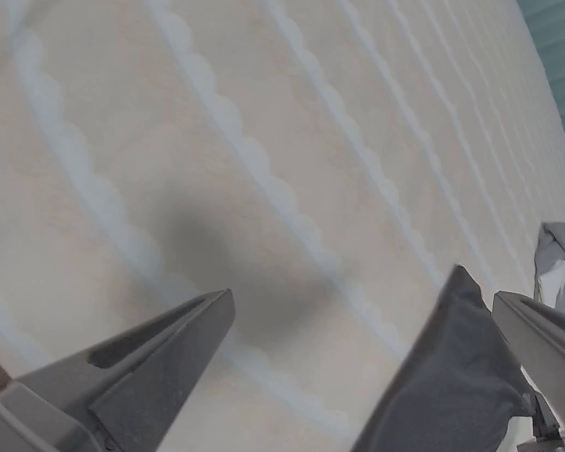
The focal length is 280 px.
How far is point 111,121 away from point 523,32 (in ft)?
3.721

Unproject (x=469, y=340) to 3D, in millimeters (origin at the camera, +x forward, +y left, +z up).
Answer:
(248, -182, -129)

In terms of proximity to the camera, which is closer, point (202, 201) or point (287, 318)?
point (202, 201)

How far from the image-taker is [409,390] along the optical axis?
0.211m

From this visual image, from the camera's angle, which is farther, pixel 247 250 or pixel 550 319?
pixel 247 250

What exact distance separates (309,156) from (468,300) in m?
0.222

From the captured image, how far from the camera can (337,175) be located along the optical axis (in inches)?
7.58

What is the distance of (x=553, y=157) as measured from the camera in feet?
1.865

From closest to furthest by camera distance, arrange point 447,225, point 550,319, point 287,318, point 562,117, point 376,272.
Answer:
1. point 550,319
2. point 287,318
3. point 376,272
4. point 447,225
5. point 562,117

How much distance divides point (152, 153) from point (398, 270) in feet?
0.635

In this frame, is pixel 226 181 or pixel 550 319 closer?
pixel 550 319

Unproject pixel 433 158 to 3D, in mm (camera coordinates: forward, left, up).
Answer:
(246, -148, 64)

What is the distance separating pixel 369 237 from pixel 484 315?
18.9 centimetres

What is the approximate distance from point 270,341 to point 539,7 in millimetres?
1645

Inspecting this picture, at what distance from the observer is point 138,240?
0.138m

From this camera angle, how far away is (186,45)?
142 mm

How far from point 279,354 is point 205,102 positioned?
15.1 cm

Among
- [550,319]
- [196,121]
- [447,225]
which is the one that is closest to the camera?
[550,319]

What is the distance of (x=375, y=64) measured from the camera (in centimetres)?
20.9

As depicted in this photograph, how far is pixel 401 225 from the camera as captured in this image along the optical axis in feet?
0.733

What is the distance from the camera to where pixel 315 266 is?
18.5cm

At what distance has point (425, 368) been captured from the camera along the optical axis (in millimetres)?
219

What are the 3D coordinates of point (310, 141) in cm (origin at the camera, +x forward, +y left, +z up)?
(18.2, -1.7, 5.5)
